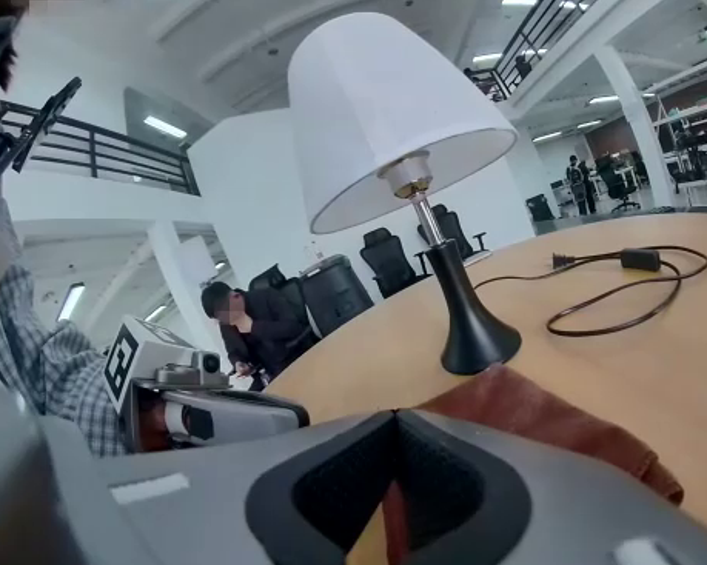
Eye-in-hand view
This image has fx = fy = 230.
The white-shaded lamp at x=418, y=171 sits 0.21 m from the camera.
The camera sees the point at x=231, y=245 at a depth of 2.95 m.
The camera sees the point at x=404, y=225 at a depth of 2.61 m.
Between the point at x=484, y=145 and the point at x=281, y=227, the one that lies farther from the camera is the point at x=281, y=227.
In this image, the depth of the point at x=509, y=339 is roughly 0.20 m.
